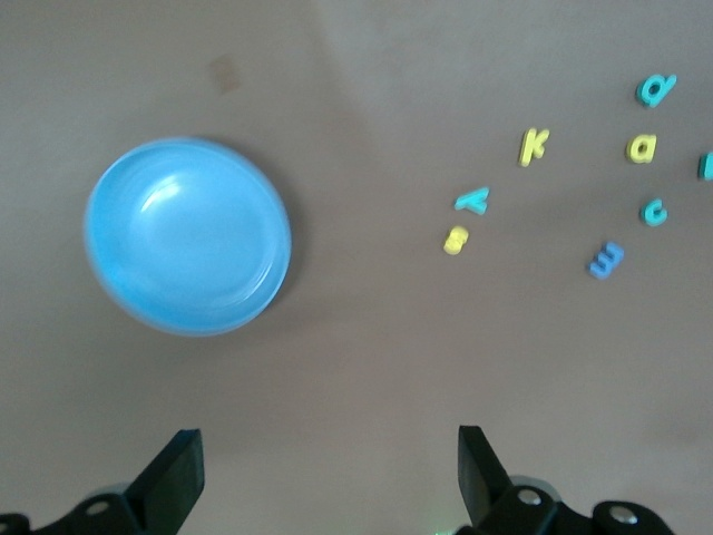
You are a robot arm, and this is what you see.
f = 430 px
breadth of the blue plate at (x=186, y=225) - 0.199 m.
